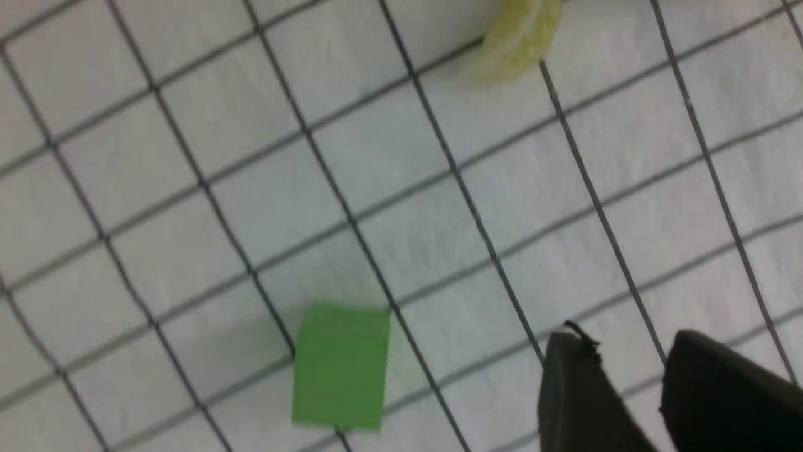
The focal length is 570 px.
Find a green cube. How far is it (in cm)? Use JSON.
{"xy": [341, 347], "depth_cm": 20.3}
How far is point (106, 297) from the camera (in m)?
0.23
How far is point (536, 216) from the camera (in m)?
0.23
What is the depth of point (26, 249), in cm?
22.8
